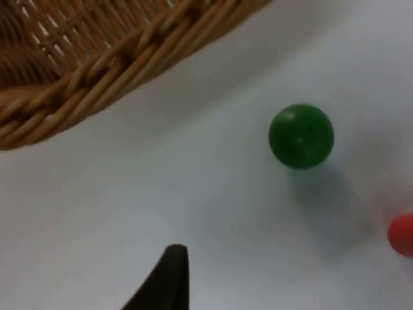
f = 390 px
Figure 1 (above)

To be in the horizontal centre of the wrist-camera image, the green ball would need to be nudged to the left.
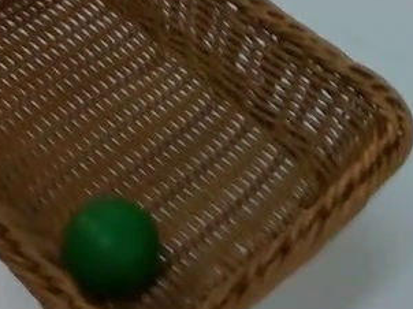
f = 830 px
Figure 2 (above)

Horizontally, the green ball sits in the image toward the left.
